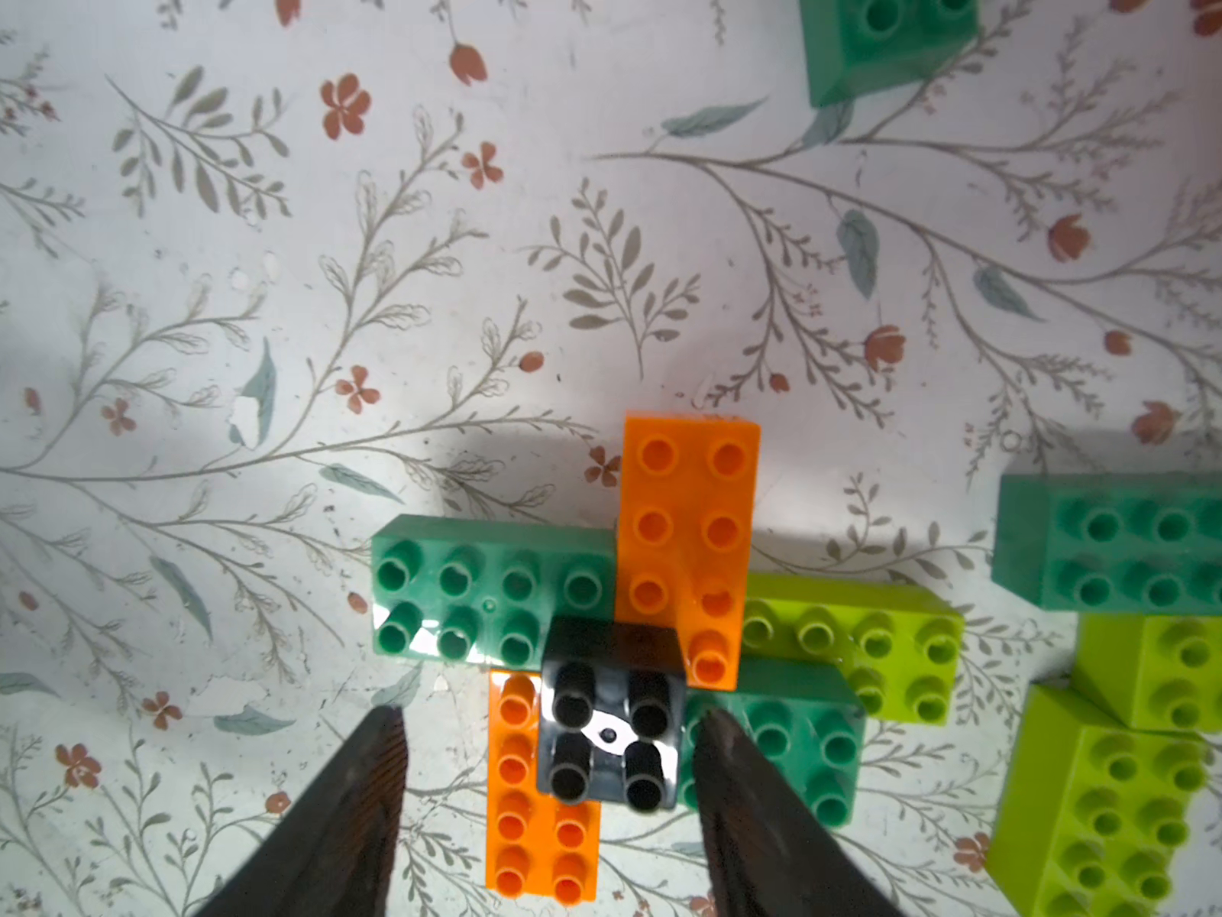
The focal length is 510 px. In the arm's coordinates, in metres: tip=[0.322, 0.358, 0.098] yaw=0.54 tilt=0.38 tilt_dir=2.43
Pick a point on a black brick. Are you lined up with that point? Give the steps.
Black brick: pixel (607, 730)
Where the gripper would land: (559, 708)
Error right in the picture ~ 0.010 m
Error up in the picture ~ -0.005 m
Picture right, in the arm's axes = (cos(yaw), sin(yaw)) = (cos(0.54), sin(0.54)) = (0.858, 0.514)
Picture up, in the arm's axes = (-sin(yaw), cos(yaw)) = (-0.514, 0.858)
Move = error right * picture right + error up * picture up = 0.010 * (0.858, 0.514) + (-0.005) * (-0.514, 0.858) = (0.011, 0.001) m
Goal = tip + move = (0.322, 0.358) + (0.011, 0.001) = (0.333, 0.359) m
Distance to move = sqrt(0.011**2 + 0.001**2) = 0.011 m
Lined up (within 0.02 m)? 0.011 < 0.02, so yes
